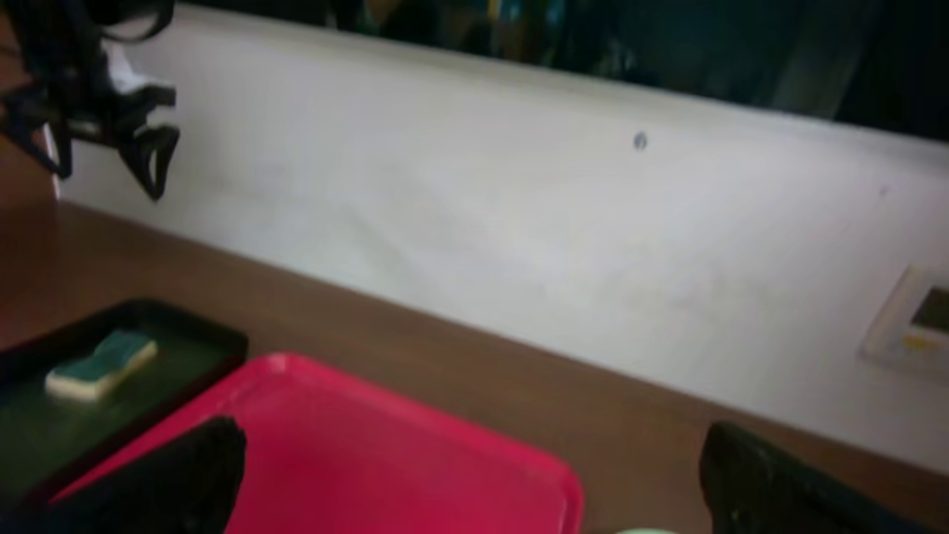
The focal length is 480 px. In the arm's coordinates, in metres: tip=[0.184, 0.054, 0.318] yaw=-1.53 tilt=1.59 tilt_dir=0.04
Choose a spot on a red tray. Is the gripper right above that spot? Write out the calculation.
Red tray: at (366, 465)
Spot straight below the gripper: below the image
Offset right in the image ≈ -0.055 m
Offset up in the image ≈ 0.296 m
Image right, in the arm's axes = (cos(yaw), sin(yaw)) = (cos(-1.53), sin(-1.53)) = (0.041, -0.999)
Image up, in the arm's axes = (-sin(yaw), cos(yaw)) = (0.999, 0.041)
Move = offset right × image right + offset up × image up = -0.055 × (0.041, -0.999) + 0.296 × (0.999, 0.041) = (0.293, 0.067) m
Goal = tip + move = (0.184, 0.054) + (0.293, 0.067) = (0.477, 0.121) m
Distance to move = √(0.293² + 0.067²) = 0.301 m
Lined up (within 0.02 m)? 0.301 ≥ 0.02, so no
